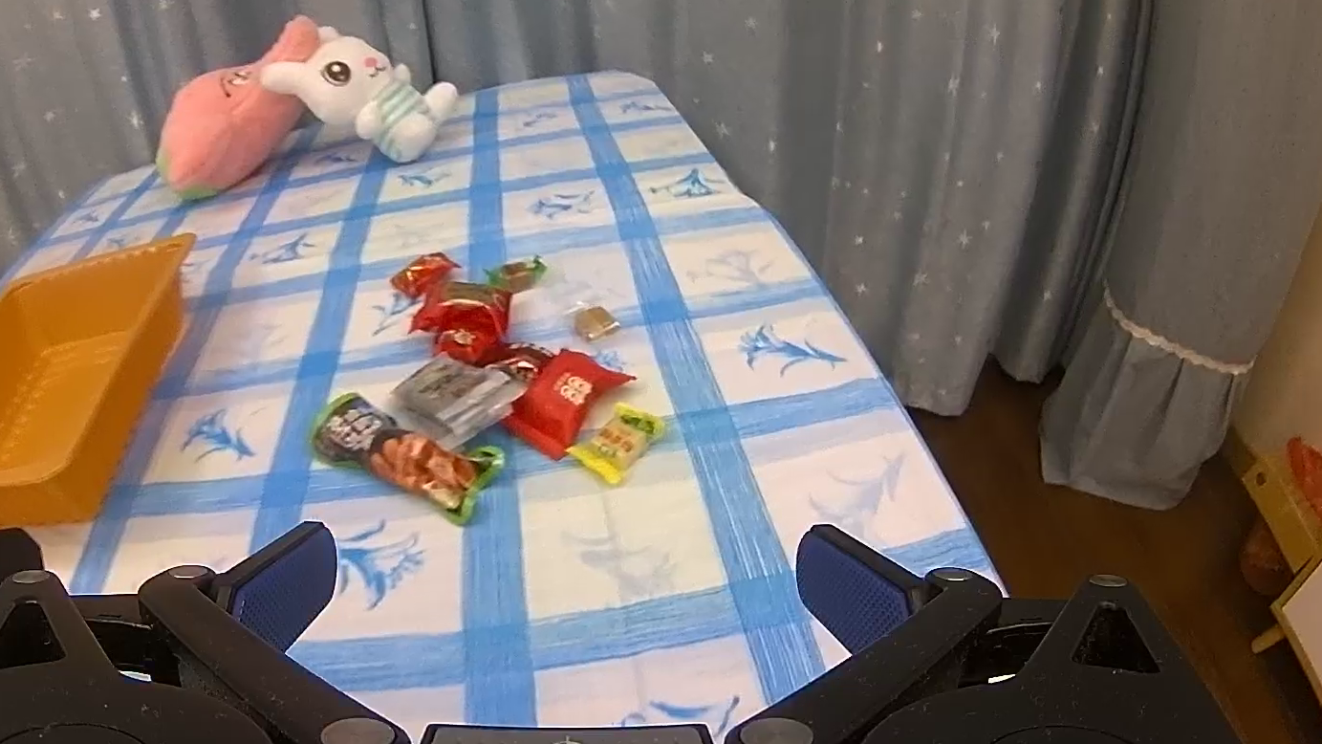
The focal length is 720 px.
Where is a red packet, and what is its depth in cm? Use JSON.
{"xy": [564, 401], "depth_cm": 38.0}
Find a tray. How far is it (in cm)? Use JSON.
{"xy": [43, 386], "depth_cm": 48.3}
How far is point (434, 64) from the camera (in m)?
0.920
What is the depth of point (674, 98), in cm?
99.4
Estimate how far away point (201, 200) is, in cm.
73.2
